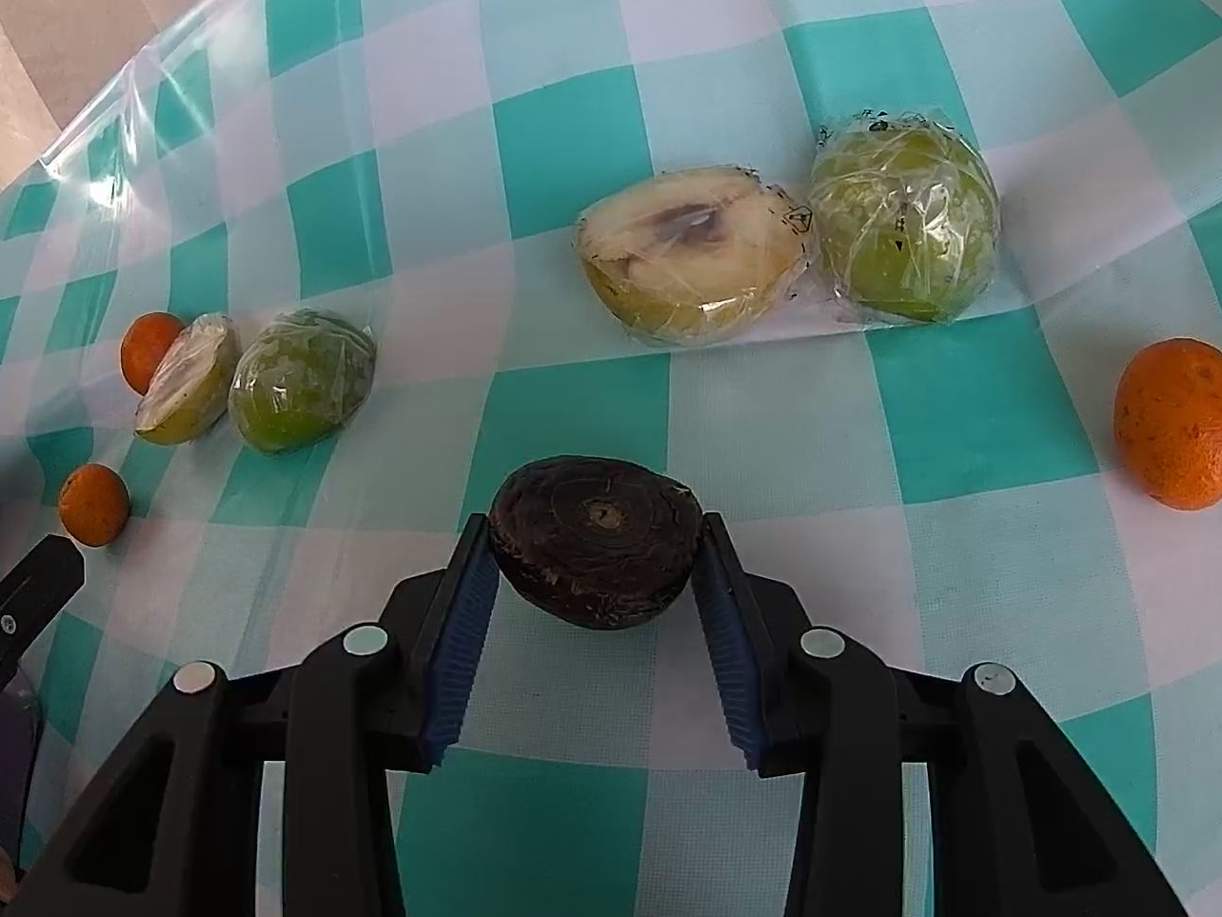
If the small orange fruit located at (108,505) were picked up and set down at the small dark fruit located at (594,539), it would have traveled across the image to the right.
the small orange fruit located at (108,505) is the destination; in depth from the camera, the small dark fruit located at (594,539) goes farther
